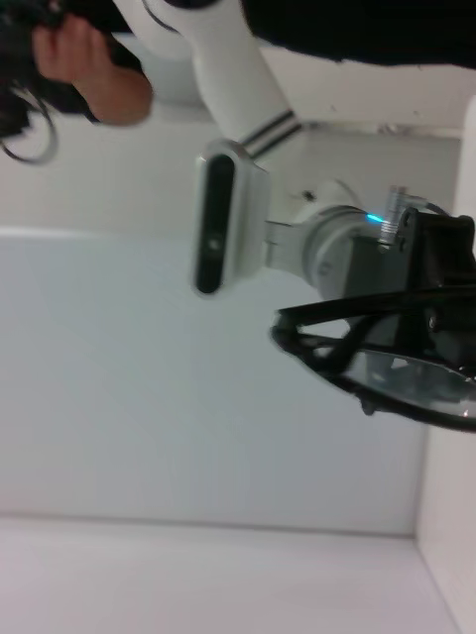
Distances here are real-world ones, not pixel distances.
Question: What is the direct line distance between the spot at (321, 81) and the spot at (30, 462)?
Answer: 55.2 in

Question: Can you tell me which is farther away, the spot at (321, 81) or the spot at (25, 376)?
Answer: the spot at (321, 81)

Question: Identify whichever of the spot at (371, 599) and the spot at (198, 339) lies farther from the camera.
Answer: the spot at (198, 339)

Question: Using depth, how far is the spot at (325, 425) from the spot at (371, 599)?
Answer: 8.8 in

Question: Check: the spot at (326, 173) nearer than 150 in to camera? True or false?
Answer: true

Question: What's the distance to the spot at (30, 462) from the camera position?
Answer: 33.3 in

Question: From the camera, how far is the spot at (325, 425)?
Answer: 32.7 in

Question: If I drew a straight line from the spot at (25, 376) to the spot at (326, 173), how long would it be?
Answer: 50.7 in

